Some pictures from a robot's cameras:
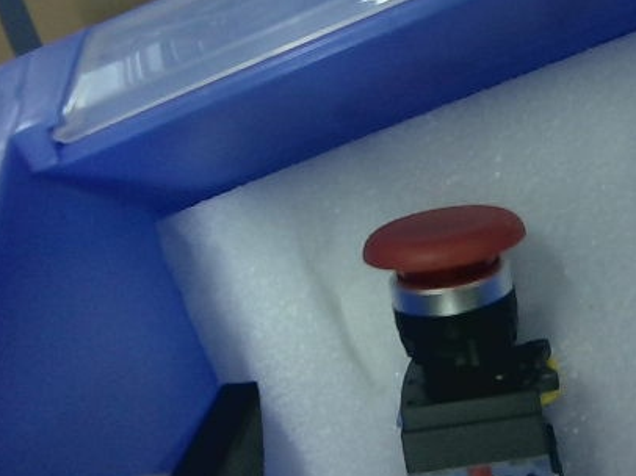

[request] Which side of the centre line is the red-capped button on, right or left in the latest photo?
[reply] right
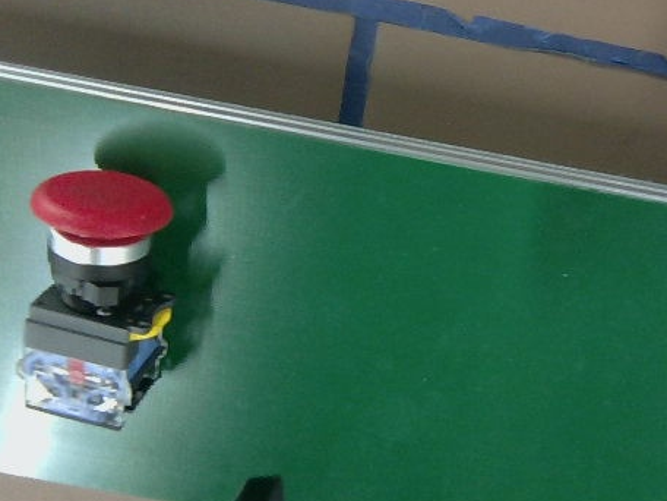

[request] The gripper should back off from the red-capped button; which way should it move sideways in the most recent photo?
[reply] right
